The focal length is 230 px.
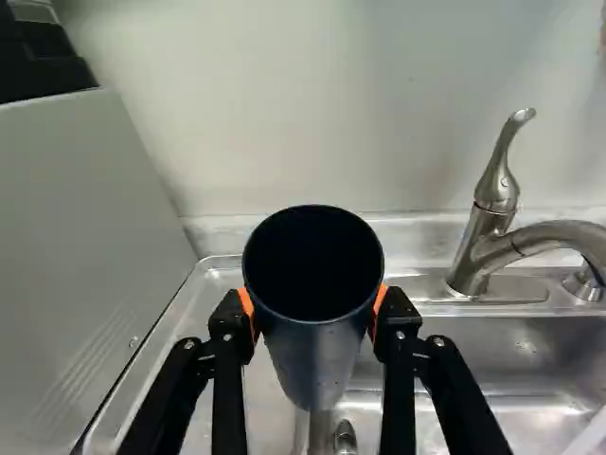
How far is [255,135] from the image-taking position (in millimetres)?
368

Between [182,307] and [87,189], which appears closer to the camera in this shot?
[87,189]

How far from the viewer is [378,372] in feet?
1.377

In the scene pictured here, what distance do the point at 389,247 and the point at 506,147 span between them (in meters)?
0.234

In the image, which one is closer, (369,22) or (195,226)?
(369,22)

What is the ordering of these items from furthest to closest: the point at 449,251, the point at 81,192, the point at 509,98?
1. the point at 449,251
2. the point at 509,98
3. the point at 81,192

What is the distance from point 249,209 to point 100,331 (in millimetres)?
279

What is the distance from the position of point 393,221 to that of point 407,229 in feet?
0.104

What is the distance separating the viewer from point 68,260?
0.227 meters

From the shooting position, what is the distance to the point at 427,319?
35.6cm

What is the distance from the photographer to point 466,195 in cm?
39.8

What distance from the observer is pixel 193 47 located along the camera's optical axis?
1.002 ft

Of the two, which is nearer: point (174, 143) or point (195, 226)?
point (174, 143)

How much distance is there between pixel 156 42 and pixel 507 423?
0.827 meters

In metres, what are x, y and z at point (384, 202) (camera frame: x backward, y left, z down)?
(-0.417, -0.135, -0.064)

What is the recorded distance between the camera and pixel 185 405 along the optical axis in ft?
0.343

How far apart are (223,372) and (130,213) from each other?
0.972ft

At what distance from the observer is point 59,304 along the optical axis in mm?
216

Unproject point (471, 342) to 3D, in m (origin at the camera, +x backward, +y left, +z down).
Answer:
(-0.372, -0.265, 0.175)

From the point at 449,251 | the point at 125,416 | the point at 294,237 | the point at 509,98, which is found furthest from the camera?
the point at 449,251

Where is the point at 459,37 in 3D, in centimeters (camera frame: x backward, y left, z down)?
(-27.8, -18.7, -25.3)

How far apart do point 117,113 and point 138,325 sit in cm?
28.0

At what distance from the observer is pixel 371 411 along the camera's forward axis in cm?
41.8
